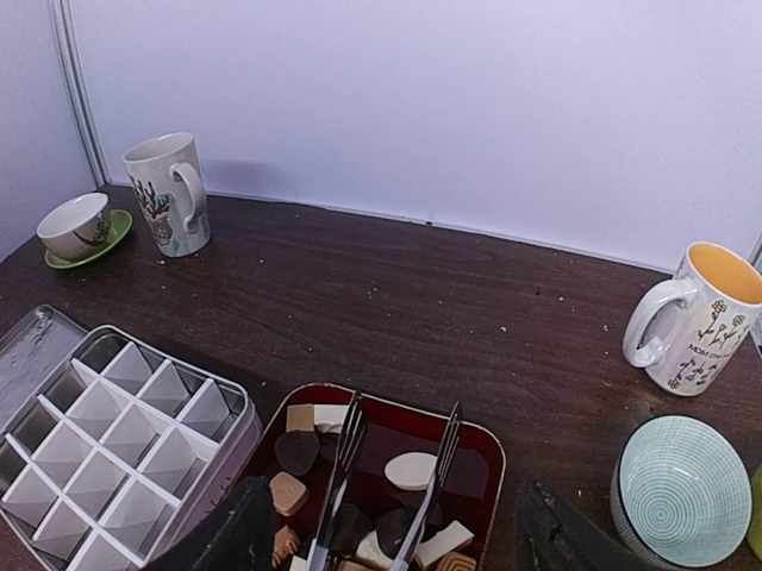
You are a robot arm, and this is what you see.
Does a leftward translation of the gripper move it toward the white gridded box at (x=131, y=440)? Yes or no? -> Yes.
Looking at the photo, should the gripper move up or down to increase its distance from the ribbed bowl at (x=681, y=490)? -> Up.
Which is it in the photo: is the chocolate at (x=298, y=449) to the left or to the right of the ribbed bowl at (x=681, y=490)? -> Left.
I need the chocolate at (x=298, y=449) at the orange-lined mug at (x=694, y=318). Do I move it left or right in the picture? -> Right.
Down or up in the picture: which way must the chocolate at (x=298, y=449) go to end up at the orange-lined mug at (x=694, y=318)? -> Up.
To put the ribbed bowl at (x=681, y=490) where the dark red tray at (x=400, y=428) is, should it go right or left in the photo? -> Left.
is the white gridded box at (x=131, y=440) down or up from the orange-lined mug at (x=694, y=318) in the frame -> Down.
